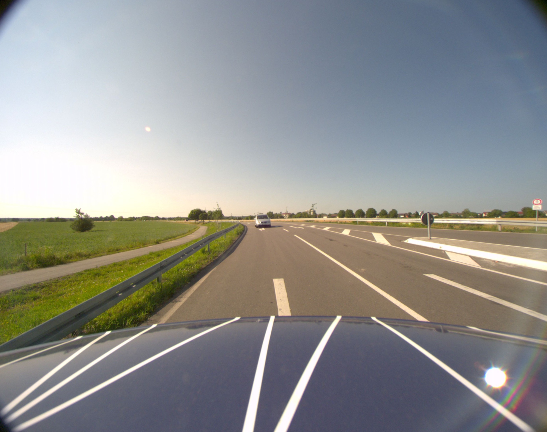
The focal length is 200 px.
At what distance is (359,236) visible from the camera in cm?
1290

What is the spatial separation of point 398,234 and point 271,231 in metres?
10.4

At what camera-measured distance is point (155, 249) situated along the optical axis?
1842 centimetres

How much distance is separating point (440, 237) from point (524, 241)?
9.67 feet

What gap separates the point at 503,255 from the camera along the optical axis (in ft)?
20.4

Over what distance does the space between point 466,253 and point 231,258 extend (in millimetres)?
8339

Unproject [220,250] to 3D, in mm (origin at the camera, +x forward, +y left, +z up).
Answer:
(9532, 2563, -1655)

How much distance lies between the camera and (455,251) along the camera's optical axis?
712cm

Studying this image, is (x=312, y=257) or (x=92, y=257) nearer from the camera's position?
(x=312, y=257)

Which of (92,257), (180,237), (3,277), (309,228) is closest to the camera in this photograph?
(3,277)

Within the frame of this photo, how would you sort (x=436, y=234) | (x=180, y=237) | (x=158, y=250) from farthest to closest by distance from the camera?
(x=180, y=237) > (x=158, y=250) > (x=436, y=234)

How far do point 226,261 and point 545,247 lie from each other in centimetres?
1258

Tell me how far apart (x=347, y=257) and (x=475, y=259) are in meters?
3.80

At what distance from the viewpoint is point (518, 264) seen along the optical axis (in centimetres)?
525

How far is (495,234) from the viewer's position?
11682mm

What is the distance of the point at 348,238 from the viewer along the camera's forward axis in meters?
12.4

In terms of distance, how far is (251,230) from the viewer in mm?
20817

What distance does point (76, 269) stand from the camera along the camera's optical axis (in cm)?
989

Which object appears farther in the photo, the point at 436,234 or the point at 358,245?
the point at 436,234

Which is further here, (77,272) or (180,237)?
(180,237)

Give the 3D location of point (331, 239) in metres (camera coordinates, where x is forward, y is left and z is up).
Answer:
(12.00, -3.56, -1.44)

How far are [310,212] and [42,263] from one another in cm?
4240

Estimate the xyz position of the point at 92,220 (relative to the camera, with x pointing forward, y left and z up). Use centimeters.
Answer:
(5615, 5165, -129)
